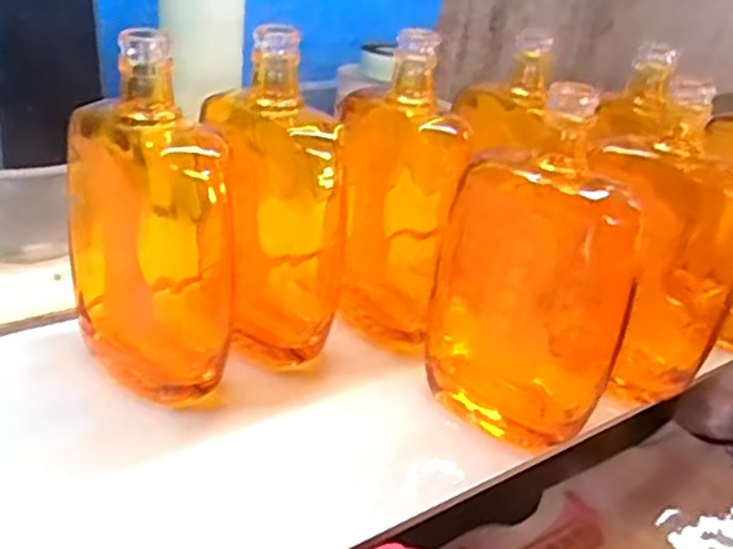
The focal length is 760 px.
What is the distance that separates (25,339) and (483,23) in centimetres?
67.3

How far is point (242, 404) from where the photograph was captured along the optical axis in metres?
0.458

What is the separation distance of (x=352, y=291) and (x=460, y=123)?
0.136 m

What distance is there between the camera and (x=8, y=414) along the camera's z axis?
1.387 feet

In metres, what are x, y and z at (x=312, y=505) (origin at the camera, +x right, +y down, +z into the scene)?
(-0.031, 0.133, 0.440)

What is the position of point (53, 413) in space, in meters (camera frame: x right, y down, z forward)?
(-0.175, 0.078, 0.427)

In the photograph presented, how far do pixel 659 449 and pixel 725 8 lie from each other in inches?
36.42

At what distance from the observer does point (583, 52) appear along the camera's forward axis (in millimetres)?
1072

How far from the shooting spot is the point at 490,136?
52.9 cm

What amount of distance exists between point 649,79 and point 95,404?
0.419 m

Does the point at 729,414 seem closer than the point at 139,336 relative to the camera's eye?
No

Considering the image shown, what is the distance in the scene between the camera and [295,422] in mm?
461

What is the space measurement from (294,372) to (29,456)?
159mm

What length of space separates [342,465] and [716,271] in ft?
0.824

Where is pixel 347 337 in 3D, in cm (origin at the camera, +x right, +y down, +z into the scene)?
(-1.2, 4.2, 50.7)

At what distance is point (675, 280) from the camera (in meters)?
0.474

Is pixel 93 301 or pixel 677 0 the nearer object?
pixel 93 301

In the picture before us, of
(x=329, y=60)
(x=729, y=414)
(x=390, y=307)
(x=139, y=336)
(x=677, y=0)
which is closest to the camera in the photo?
(x=139, y=336)

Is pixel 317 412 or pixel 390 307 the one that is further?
pixel 390 307

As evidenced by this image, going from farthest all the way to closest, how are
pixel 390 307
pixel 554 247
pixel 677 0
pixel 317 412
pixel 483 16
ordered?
pixel 677 0 > pixel 483 16 > pixel 390 307 > pixel 317 412 > pixel 554 247

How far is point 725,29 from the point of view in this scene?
126.9 centimetres

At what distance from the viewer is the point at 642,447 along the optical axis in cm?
63.4

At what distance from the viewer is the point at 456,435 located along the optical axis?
1.565ft
